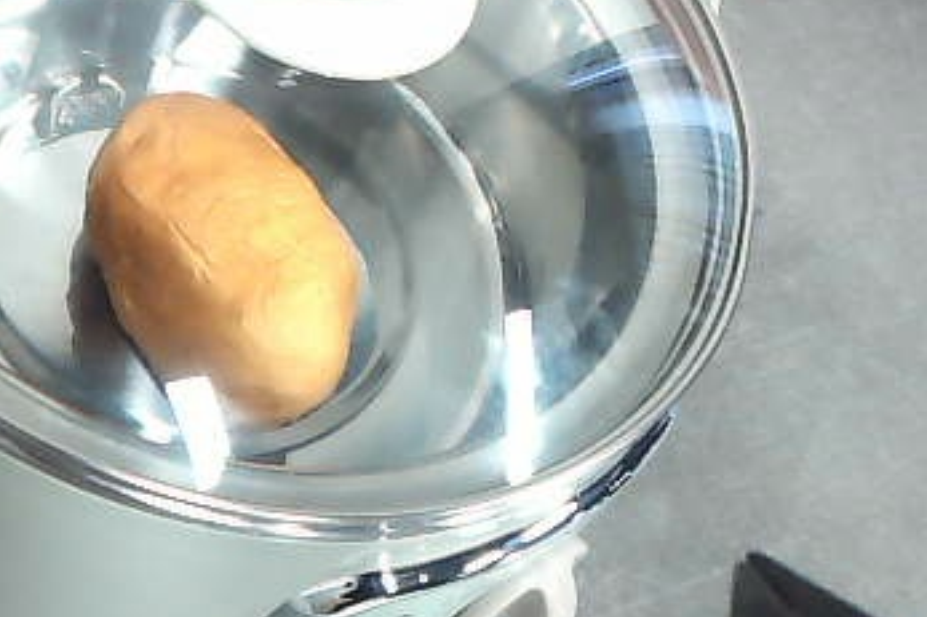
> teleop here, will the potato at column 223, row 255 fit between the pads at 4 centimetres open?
no
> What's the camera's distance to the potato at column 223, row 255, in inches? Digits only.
11.5
